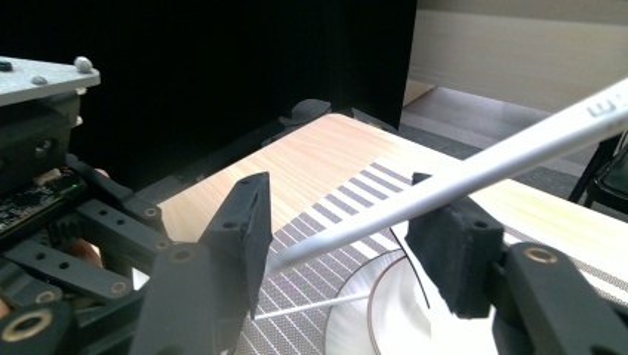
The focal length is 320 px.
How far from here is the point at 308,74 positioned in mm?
1700

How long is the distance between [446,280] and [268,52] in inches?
60.01

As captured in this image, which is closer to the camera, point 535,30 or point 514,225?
point 514,225

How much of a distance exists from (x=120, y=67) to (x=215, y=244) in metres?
1.25

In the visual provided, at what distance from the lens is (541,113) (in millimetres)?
1712

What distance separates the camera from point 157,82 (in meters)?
1.19

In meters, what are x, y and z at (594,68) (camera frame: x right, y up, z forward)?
(0.990, 0.380, 1.124)

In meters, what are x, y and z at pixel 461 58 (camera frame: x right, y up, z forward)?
(0.668, 0.534, 1.444)

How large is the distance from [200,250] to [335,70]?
5.268 feet

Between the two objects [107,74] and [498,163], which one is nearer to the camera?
[498,163]

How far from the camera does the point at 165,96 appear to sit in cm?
123.0

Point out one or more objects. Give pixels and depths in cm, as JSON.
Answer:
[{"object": "chopstick", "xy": [445, 184], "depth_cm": 7.7}]

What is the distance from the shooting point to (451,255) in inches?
3.06

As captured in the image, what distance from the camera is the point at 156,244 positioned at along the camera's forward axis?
141 millimetres

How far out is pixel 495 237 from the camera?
0.07 meters

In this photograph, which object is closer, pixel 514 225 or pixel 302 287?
pixel 302 287

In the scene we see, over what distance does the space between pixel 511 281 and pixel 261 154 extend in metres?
0.47

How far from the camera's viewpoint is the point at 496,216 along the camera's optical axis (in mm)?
359
